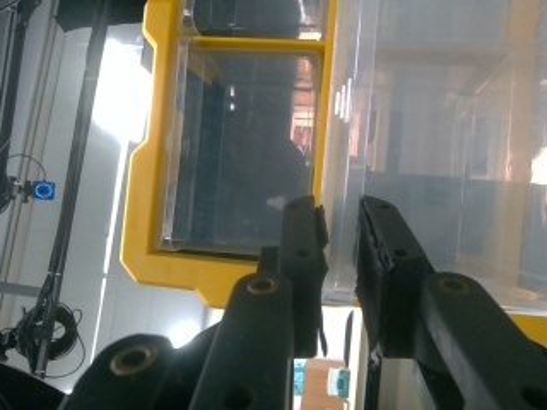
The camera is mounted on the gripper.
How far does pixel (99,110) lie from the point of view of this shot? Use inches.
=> approximately 107.3 inches
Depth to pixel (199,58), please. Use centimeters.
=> approximately 21.4 centimeters
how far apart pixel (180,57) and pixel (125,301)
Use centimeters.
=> approximately 254.7 centimeters
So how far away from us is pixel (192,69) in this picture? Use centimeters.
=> approximately 21.4 centimeters
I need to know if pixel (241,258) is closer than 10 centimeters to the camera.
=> no
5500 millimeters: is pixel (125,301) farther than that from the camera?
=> no
